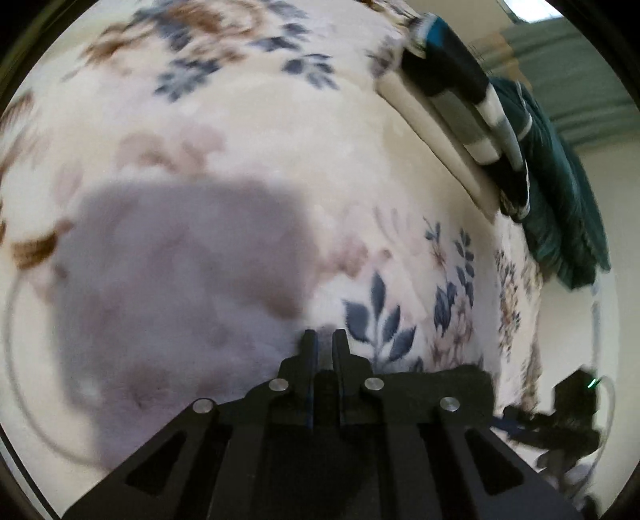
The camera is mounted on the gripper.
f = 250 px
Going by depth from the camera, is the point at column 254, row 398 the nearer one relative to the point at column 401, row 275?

Yes

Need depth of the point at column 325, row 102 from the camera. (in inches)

5.9 inches, roughly.

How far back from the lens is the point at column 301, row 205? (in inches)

5.0 inches.

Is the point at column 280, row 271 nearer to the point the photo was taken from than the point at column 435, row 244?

Yes

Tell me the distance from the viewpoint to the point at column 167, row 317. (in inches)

The depth is 3.2 inches.

